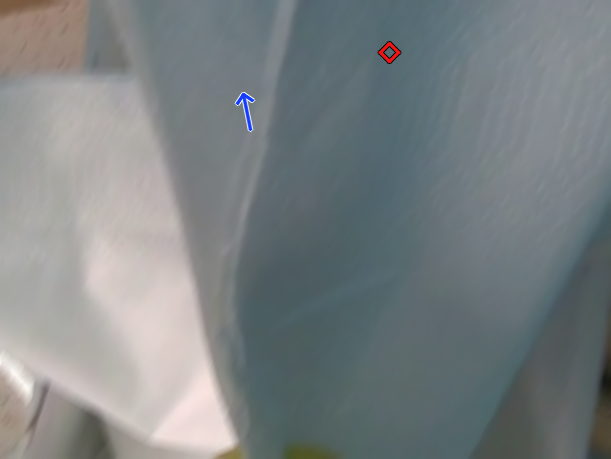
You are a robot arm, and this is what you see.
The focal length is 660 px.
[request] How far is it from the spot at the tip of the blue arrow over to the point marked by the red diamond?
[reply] 2.3 cm
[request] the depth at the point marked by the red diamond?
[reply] 10.0 cm
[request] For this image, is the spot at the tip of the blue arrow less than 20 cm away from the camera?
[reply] Yes
